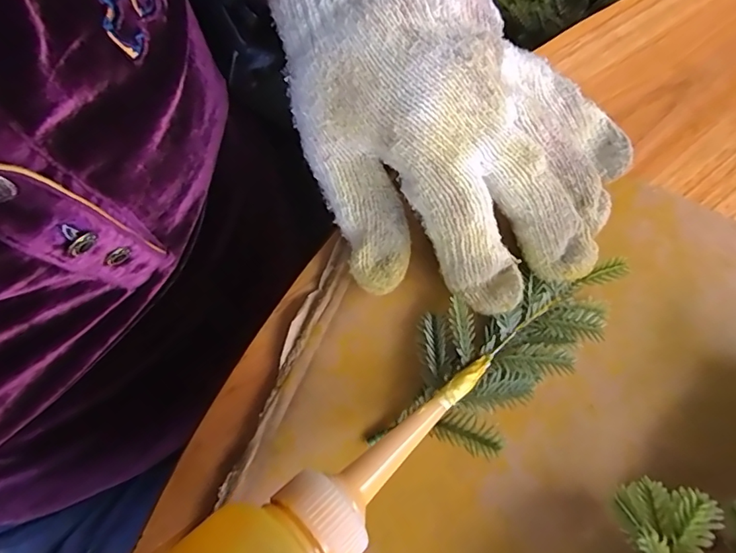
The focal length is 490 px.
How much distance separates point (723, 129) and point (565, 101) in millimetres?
108

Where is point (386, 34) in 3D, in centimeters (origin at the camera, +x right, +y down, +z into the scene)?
(0.7, -8.4, 17.2)

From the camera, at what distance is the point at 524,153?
7.24 inches

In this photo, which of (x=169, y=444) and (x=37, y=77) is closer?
(x=37, y=77)

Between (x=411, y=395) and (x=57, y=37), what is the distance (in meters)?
0.181

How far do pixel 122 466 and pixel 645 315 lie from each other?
0.994 ft

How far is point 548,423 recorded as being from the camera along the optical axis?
197 millimetres

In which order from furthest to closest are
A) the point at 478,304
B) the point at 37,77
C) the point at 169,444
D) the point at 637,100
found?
the point at 169,444
the point at 637,100
the point at 478,304
the point at 37,77

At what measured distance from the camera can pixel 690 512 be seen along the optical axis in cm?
15.9

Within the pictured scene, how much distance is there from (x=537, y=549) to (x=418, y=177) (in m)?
0.144

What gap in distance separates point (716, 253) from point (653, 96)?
3.62 inches

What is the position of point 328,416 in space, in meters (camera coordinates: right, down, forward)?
(-0.015, 0.055, 0.194)

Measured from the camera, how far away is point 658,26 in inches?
10.76

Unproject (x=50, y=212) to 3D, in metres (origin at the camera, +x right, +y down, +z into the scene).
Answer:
(-0.107, -0.022, 0.166)

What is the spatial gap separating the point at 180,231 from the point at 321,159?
0.100 meters

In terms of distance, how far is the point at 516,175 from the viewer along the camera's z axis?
0.184 meters

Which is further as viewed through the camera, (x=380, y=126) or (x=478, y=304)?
(x=478, y=304)

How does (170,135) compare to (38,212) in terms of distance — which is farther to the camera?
(170,135)

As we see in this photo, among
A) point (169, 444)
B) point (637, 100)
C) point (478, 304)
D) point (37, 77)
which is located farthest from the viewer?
point (169, 444)

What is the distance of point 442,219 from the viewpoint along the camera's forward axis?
179mm

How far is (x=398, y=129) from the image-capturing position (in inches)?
6.83

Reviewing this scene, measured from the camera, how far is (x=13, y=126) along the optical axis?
0.154 meters

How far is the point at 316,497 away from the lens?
138mm
